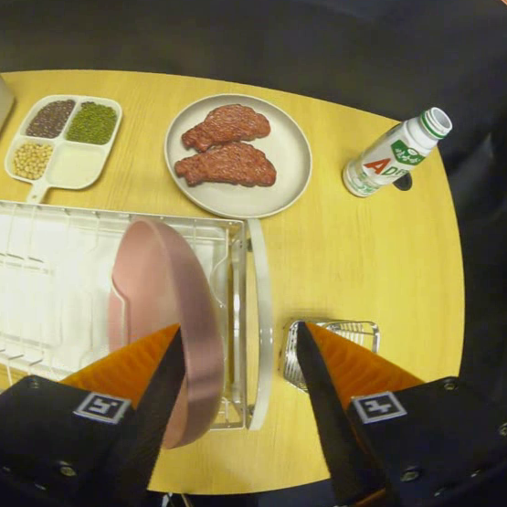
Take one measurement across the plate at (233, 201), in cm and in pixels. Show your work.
True size ≈ 20.1 cm
Opposite edges: (165, 156), (311, 156)
Apparent size = 311 − 165 = 146 px
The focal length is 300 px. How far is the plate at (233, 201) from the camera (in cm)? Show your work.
Distance = focal length × true size ÷ apparent size = 300 × 20.1 ÷ 146 = 41.3 cm
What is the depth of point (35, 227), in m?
0.301
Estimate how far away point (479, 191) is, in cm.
65.2
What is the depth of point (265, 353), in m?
0.197
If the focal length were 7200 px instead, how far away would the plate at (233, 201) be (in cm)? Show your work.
Distance = focal length × true size ÷ apparent size = 7200 × 20.1 ÷ 146 = 991.2 cm
